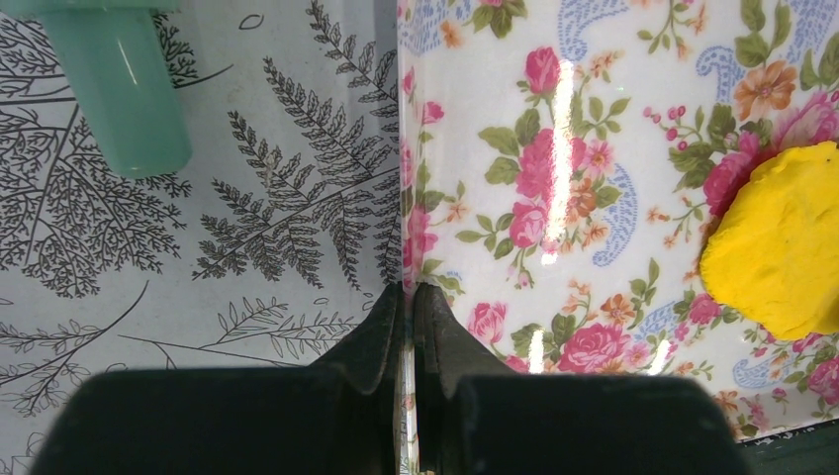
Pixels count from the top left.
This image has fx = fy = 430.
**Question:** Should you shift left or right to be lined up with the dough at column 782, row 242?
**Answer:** right

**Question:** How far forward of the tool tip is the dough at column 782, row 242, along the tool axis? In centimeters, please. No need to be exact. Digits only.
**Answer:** 3

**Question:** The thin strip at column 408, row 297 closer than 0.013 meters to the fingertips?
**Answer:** no

